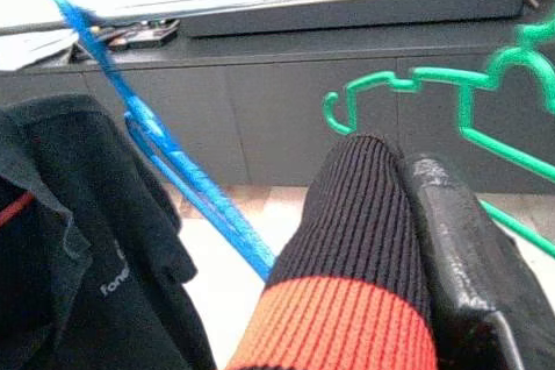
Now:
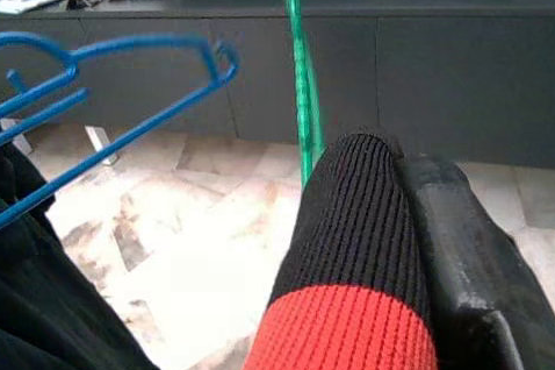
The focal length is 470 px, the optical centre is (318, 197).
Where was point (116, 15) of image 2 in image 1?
[123, 67]
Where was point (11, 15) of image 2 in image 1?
[7, 72]
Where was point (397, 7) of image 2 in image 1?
[419, 46]
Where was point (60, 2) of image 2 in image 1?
[61, 56]
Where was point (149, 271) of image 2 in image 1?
hidden
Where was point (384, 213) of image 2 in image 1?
on the gripper
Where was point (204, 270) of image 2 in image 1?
[226, 325]
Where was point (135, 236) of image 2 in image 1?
hidden
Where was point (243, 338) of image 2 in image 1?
out of view
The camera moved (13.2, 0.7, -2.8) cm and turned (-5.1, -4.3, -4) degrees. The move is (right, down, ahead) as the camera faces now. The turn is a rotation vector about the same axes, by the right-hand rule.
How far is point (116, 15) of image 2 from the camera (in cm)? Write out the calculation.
Match in image 1: (123, 67)
Lens distortion: small
Corrected for the turn = (123, 67) rotated by (5.1, 4.3, 4) degrees = (169, 13)
Parallax in x = 169 - 116 = 53 px
Pixels from centre = 169 - 318 = -149 px
Depth = (focal length · move right - pixels from centre · move ahead) / parallax = (470 · 13.2 - (-149) · (-2.8)) / 53 = (6204 - 417.2) / 53 = 5786.8 / 53 = 109.2 cm
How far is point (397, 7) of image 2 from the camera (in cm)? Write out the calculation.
Match in image 1: (419, 46)
Lens distortion: small
Corrected for the turn = (419, 46) rotated by (5.1, 4.3, 4) degrees = (473, 4)
Parallax in x = 473 - 397 = 76 px
Pixels from centre = 473 - 318 = 155 px
Depth = (focal length · move right - pixels from centre · move ahead) / parallax = (470 · 13.2 - 155 · (-2.8)) / 76 = (6204 - (-434)) / 76 = 6638 / 76 = 87.3 cm
